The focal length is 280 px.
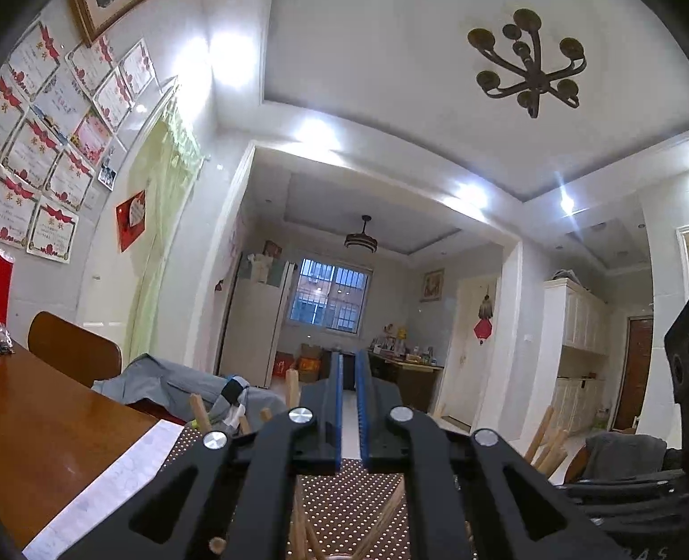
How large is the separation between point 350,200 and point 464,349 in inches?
102.68

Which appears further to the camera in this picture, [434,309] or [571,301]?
[434,309]

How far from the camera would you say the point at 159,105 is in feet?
3.347

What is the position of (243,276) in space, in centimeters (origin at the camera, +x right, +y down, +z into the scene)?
(-132.6, -4.9, 345.9)

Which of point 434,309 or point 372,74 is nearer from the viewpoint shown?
point 372,74

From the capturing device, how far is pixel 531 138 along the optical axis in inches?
62.18

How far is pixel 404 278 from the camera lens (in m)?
5.202

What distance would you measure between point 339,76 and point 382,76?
304mm

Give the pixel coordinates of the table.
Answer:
(53, 422)

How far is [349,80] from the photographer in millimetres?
1585

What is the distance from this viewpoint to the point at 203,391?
1.791ft

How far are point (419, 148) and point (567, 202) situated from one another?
5.373ft

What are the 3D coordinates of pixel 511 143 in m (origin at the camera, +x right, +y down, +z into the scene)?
(1.348, -1.125, 1.725)

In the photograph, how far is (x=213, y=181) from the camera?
2044mm

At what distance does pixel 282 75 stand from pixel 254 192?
6.321 feet

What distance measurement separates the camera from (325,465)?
6.1 cm

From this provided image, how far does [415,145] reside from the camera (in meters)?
2.077
